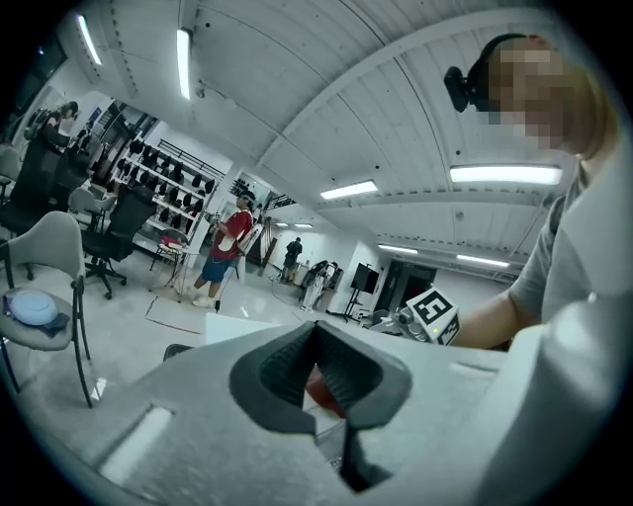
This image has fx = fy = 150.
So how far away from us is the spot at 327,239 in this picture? 4.94 meters
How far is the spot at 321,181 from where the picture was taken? 3.15 meters
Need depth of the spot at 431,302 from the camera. 0.21 meters
